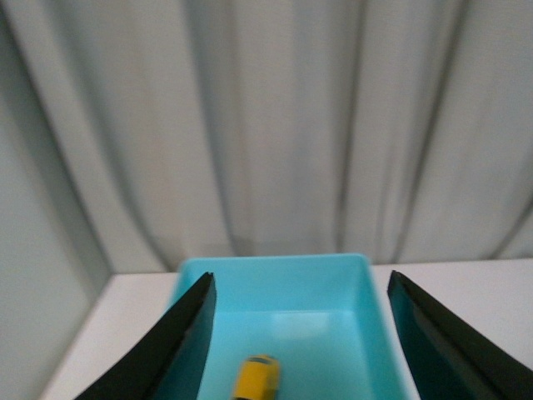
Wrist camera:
Which side would I find the teal bin at [311, 332] on relative to my fingers, left or right? right
Would a 58 cm advance of the TCP along its approach vector fall short of the teal bin at [311, 332]? True or false? False.
